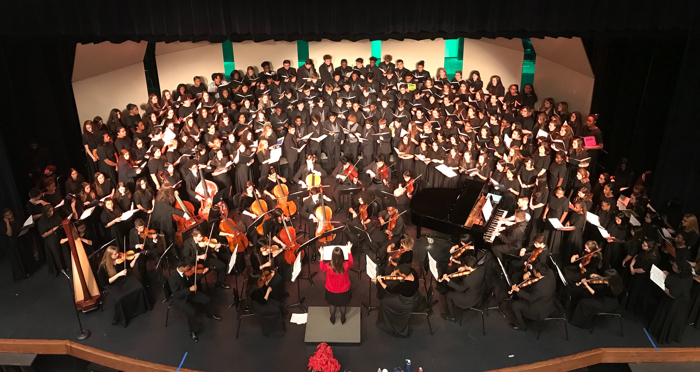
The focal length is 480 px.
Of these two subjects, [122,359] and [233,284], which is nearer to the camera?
[122,359]

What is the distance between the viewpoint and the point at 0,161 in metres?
8.96

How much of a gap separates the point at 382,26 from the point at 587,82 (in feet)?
20.8

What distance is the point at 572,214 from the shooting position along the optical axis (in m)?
8.12

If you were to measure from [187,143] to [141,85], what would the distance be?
458cm

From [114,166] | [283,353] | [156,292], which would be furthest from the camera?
[114,166]

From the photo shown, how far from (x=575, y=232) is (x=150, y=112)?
9937mm

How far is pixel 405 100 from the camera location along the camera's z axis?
12227 millimetres

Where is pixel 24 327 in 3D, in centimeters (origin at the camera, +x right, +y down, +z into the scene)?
(-501, 218, 731)

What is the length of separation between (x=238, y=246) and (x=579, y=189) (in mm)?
5962

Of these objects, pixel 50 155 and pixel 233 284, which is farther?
pixel 50 155

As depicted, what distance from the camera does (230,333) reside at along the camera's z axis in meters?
7.09

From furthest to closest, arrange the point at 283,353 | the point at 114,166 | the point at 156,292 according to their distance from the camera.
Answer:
the point at 114,166
the point at 156,292
the point at 283,353

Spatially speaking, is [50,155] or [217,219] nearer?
[217,219]

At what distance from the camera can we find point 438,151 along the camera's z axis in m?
10.0

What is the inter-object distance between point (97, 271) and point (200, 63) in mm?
8804

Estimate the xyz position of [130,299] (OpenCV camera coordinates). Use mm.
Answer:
(-3329, 1730, 7219)

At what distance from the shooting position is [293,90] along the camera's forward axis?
501 inches

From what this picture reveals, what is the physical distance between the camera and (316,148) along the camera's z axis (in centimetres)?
1122

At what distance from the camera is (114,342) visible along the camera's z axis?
275 inches

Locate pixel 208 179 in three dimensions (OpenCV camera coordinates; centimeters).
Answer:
(-303, -14, 1018)

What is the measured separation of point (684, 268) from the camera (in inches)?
251

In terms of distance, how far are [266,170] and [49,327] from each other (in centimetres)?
471
